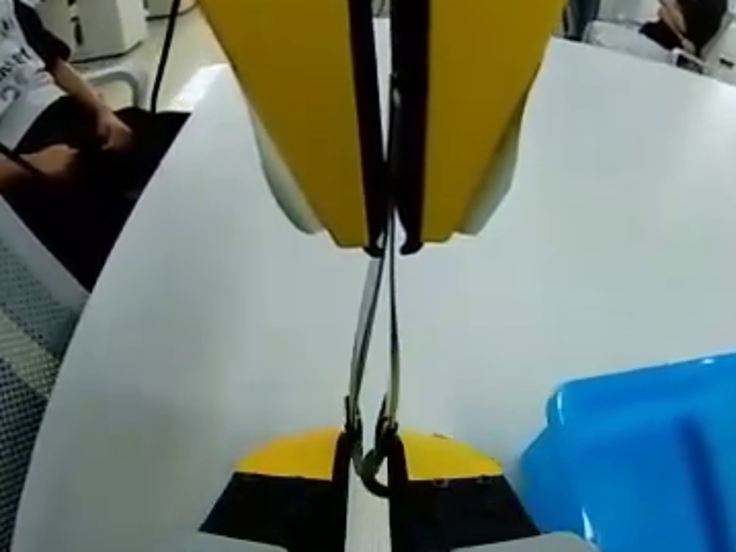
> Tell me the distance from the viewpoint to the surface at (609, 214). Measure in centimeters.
The range from the camera to the surface at (609, 214) is 28.5 cm.
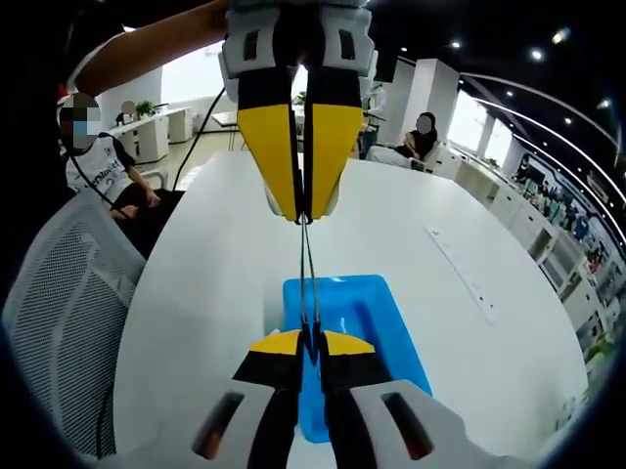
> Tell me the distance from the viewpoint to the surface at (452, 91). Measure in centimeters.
The range from the camera to the surface at (452, 91) is 281.8 cm.
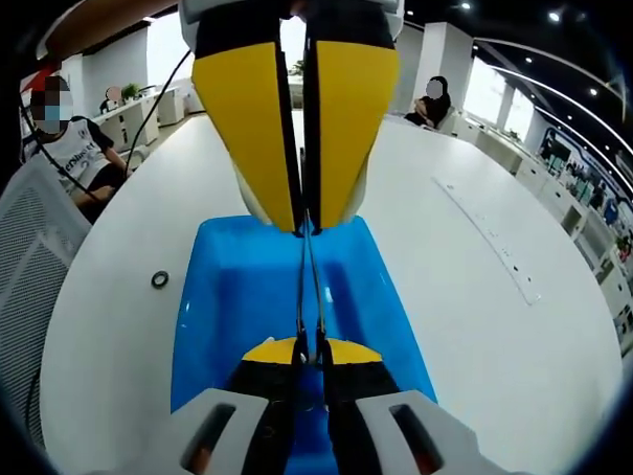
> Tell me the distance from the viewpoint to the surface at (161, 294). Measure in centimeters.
The range from the camera to the surface at (161, 294) is 15.2 cm.
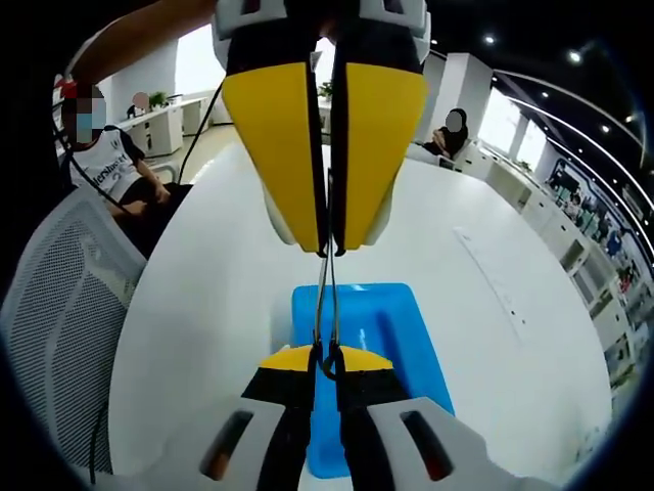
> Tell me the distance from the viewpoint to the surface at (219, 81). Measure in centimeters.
The range from the camera to the surface at (219, 81) is 288.6 cm.
